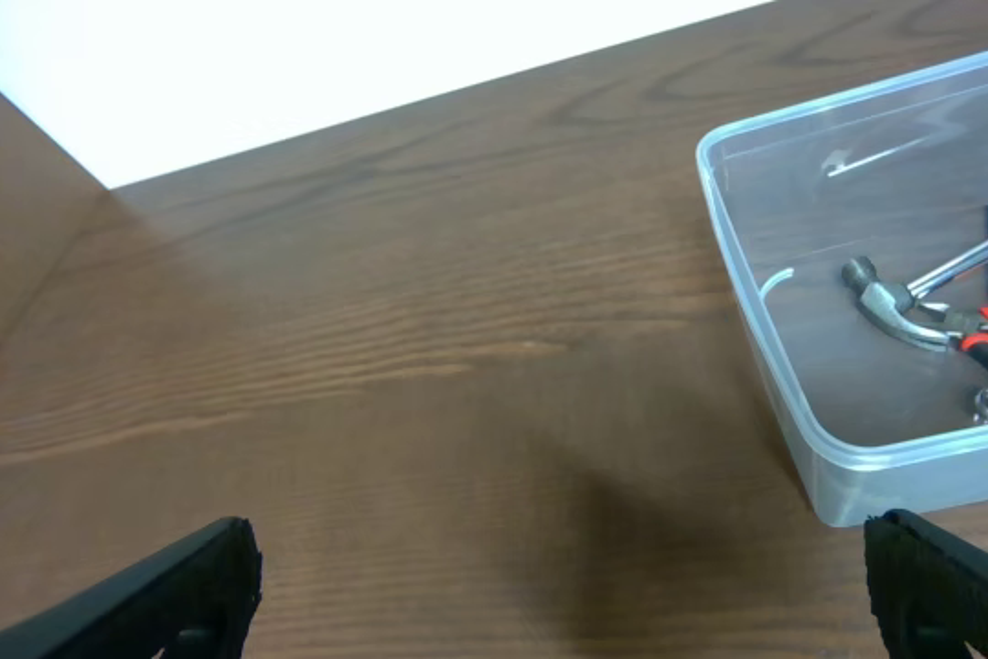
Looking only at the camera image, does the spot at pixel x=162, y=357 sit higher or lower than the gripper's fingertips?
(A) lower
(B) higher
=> (B) higher
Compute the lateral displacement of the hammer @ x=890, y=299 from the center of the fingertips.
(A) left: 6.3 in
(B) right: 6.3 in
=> (B) right: 6.3 in
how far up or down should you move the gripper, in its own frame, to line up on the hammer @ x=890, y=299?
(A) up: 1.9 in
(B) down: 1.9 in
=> (B) down: 1.9 in
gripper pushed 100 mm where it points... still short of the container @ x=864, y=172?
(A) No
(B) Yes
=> (B) Yes
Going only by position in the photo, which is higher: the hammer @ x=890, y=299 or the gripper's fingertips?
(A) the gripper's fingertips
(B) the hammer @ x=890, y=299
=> (B) the hammer @ x=890, y=299
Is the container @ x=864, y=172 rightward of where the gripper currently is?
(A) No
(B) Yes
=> (B) Yes
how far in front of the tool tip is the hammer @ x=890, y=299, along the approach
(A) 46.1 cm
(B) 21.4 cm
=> (B) 21.4 cm
